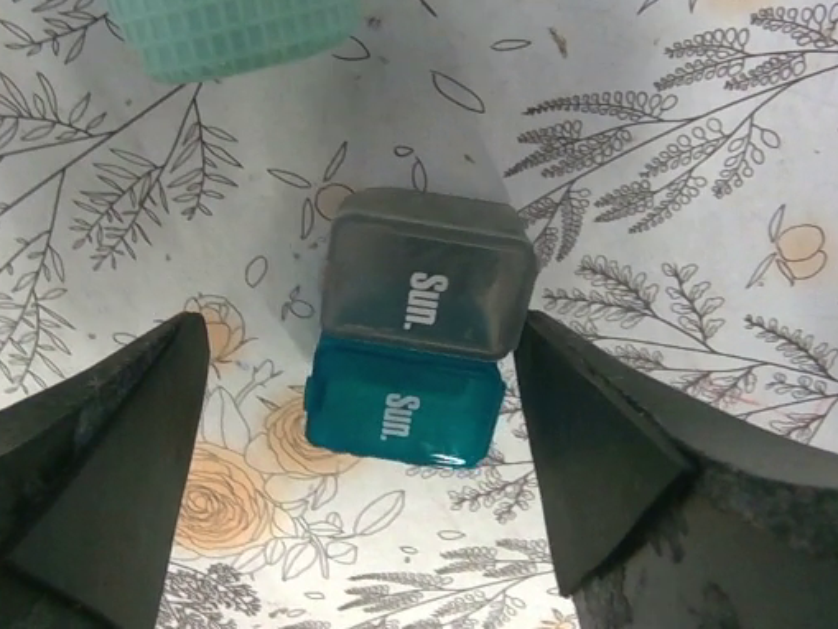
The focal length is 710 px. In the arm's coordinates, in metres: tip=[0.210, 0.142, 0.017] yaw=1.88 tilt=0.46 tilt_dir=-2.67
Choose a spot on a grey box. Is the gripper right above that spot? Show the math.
Grey box: pixel (432, 259)
Going straight down, the gripper lands at: (360, 329)
Offset right in the picture ~ 0.015 m
Offset up in the picture ~ 0.021 m
Picture right, in the arm's axes = (cos(yaw), sin(yaw)) = (cos(1.88), sin(1.88)) = (-0.304, 0.953)
Picture up, in the arm's axes = (-sin(yaw), cos(yaw)) = (-0.953, -0.304)
Move = offset right * picture right + offset up * picture up = 0.015 * (-0.304, 0.953) + 0.021 * (-0.953, -0.304) = (-0.025, 0.008) m
Target = tip + move = (0.210, 0.142) + (-0.025, 0.008) = (0.185, 0.150) m
Length of the move = sqrt((-0.025)**2 + 0.008**2) = 0.026 m
Lined up (within 0.02 m)? 0.026 >= 0.02, so no
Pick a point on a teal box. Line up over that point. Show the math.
Teal box: pixel (402, 405)
Going straight down, the gripper lands at: (360, 329)
Offset right in the picture ~ 0.010 m
Offset up in the picture ~ -0.011 m
Picture right, in the arm's axes = (cos(yaw), sin(yaw)) = (cos(1.88), sin(1.88)) = (-0.304, 0.953)
Picture up, in the arm's axes = (-sin(yaw), cos(yaw)) = (-0.953, -0.304)
Move = offset right * picture right + offset up * picture up = 0.010 * (-0.304, 0.953) + (-0.011) * (-0.953, -0.304) = (0.007, 0.013) m
Target = tip + move = (0.210, 0.142) + (0.007, 0.013) = (0.217, 0.155) m
Length of the move = sqrt(0.007**2 + 0.013**2) = 0.015 m
Lined up already (within 0.02 m)? 0.015 < 0.02, so yes
